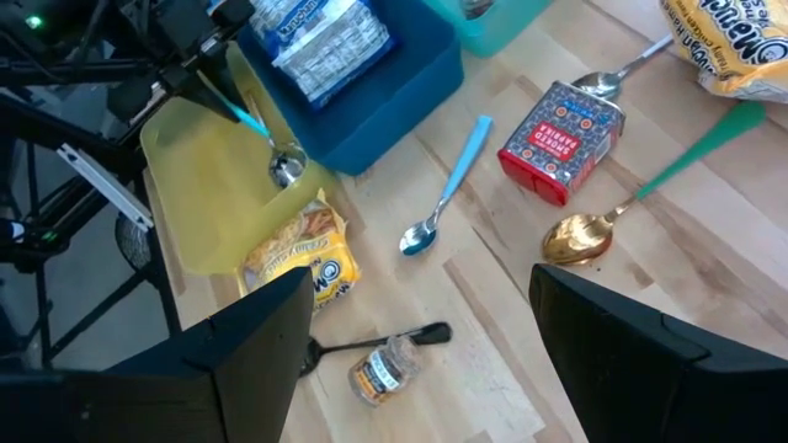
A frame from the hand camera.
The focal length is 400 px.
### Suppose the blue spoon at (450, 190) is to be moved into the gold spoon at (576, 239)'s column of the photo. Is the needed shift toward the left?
no

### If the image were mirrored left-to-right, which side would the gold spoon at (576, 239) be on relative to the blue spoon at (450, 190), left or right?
left

